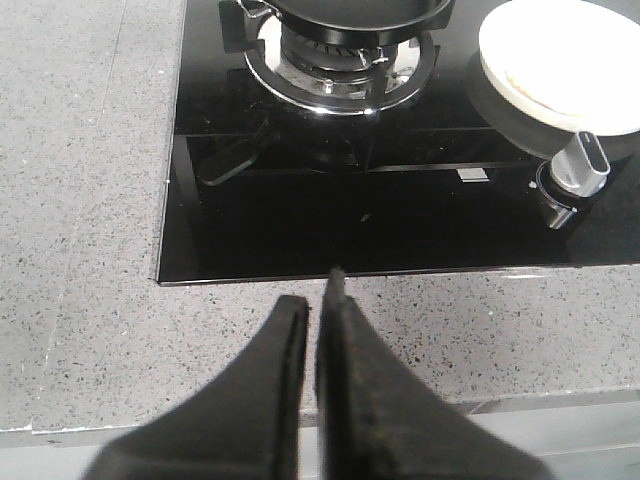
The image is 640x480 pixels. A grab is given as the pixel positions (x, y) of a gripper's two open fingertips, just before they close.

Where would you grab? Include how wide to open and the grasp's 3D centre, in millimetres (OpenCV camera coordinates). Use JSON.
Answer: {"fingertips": [[540, 159], [606, 194]], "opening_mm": 54, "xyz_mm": [197, -32, 386]}

